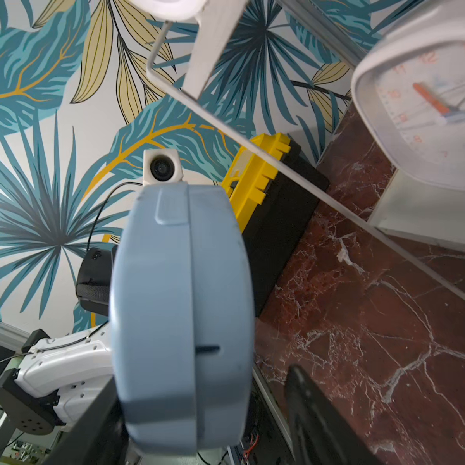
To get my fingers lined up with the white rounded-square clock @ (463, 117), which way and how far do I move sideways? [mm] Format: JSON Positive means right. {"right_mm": 122}
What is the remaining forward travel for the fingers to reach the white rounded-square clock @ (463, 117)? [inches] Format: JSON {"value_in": 2.9}
